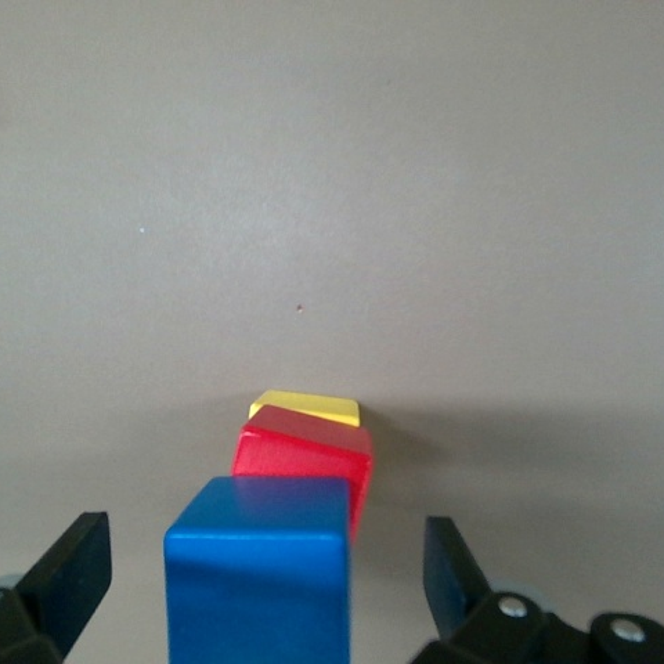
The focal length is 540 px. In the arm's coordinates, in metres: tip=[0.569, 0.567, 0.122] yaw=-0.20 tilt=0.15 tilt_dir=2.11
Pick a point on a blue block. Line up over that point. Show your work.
Blue block: at (260, 570)
Spot straight below the gripper: (273, 528)
Gap right in the picture: about 0.000 m
Gap up in the picture: about -0.002 m
Picture right, in the arm's axes = (cos(yaw), sin(yaw)) = (cos(-0.20), sin(-0.20)) = (0.980, -0.199)
Picture up, in the arm's axes = (-sin(yaw), cos(yaw)) = (0.199, 0.980)
Move = gap right * picture right + gap up * picture up = 0.000 * (0.980, -0.199) + (-0.002) * (0.199, 0.980) = (0.000, -0.002) m
Target = tip + move = (0.569, 0.567) + (0.000, -0.002) = (0.569, 0.565) m
Length of the move = sqrt(0.000^2 + (-0.002)^2) = 0.002 m
Already lined up (within 0.02 m)? 0.002 < 0.02, so yes
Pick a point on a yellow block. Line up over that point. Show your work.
Yellow block: at (303, 407)
Spot straight below the gripper: (273, 528)
Gap right in the picture: about 0.000 m
Gap up in the picture: about 0.025 m
Picture right, in the arm's axes = (cos(yaw), sin(yaw)) = (cos(-0.20), sin(-0.20)) = (0.980, -0.199)
Picture up, in the arm's axes = (-sin(yaw), cos(yaw)) = (0.199, 0.980)
Move = gap right * picture right + gap up * picture up = 0.000 * (0.980, -0.199) + 0.025 * (0.199, 0.980) = (0.005, 0.025) m
Target = tip + move = (0.569, 0.567) + (0.005, 0.025) = (0.574, 0.592) m
Length of the move = sqrt(0.005^2 + 0.025^2) = 0.025 m
Already lined up (within 0.02 m)? 0.025 >= 0.02, so no
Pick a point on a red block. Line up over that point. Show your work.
Red block: at (303, 464)
Spot straight below the gripper: (273, 528)
Gap right in the picture: about 0.006 m
Gap up in the picture: about 0.014 m
Picture right, in the arm's axes = (cos(yaw), sin(yaw)) = (cos(-0.20), sin(-0.20)) = (0.980, -0.199)
Picture up, in the arm's axes = (-sin(yaw), cos(yaw)) = (0.199, 0.980)
Move = gap right * picture right + gap up * picture up = 0.006 * (0.980, -0.199) + 0.014 * (0.199, 0.980) = (0.009, 0.013) m
Target = tip + move = (0.569, 0.567) + (0.009, 0.013) = (0.578, 0.580) m
Length of the move = sqrt(0.009^2 + 0.013^2) = 0.016 m
Already lined up (within 0.02 m)? 0.016 < 0.02, so yes
